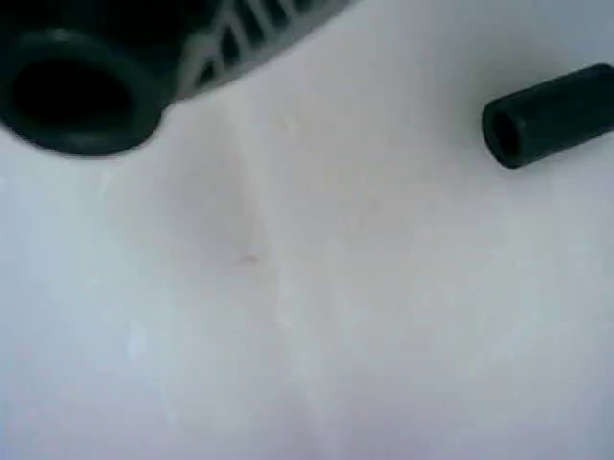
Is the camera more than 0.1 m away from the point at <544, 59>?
yes
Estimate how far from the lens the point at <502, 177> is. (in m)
0.208 m
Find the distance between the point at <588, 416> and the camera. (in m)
0.197 m
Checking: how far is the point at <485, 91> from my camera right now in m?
0.211 m
